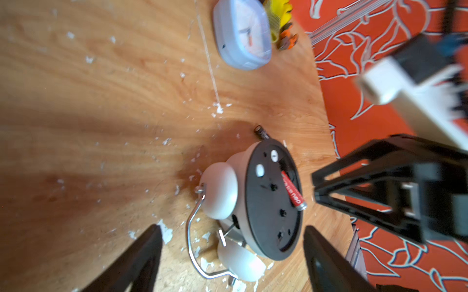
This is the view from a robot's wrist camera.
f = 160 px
Sweeping upward from the bottom border of the picture, would the alarm clock be reached before the red battery @ (x=296, y=198)? no
To approach the red battery @ (x=296, y=198) from its side facing away from the gripper, should you come in from the left or right, in the camera's view? right
If the items were listed from top to bottom as they appear in the image, would the alarm clock come before the red battery @ (x=296, y=198)? yes
